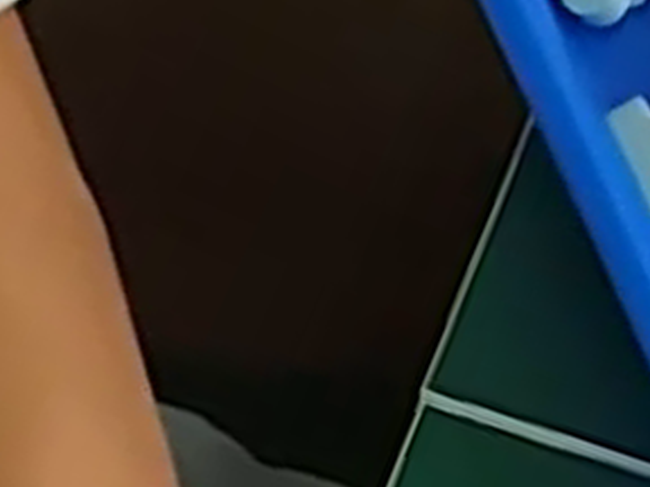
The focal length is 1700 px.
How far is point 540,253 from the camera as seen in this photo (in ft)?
1.14

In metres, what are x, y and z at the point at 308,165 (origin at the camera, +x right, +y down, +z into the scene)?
(-0.007, -0.034, 0.737)

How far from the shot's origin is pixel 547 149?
342 mm

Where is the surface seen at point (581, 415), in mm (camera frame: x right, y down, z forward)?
(51, 35, 339)

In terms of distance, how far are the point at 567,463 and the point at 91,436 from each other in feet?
0.32

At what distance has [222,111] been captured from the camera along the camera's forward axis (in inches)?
29.25

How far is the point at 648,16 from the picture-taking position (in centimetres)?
37.7

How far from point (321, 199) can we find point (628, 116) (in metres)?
0.39

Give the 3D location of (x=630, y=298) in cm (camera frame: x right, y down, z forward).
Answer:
(5.9, 1.1, 32.4)

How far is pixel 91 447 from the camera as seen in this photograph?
29.4 centimetres

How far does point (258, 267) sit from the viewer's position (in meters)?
0.77

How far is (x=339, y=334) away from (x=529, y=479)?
1.386 feet

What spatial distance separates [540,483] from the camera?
1.100 ft

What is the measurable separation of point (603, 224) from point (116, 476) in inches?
4.19

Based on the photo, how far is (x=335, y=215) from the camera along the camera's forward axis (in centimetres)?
74.0

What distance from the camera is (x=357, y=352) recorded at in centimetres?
75.5
